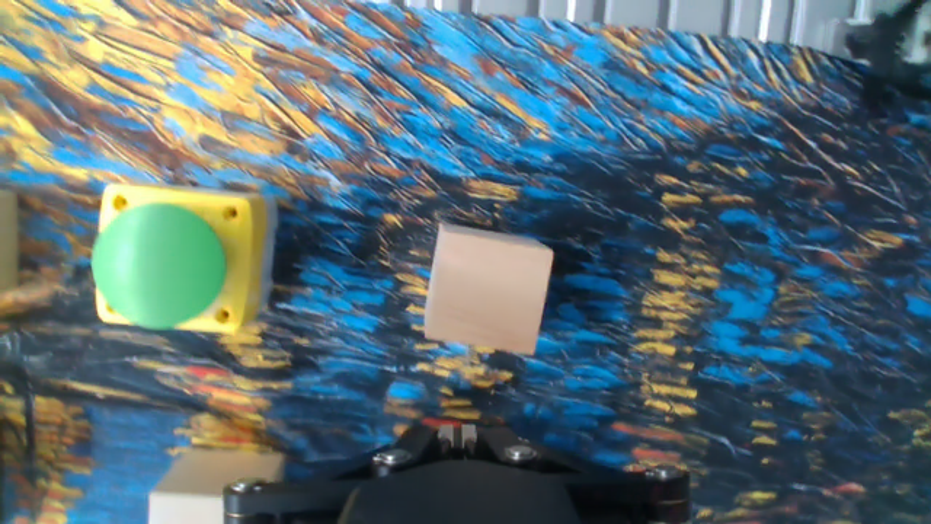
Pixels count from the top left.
### 140 mm of clearance, enough for the green cap located at (x=156, y=261)? (Y/N)
Y

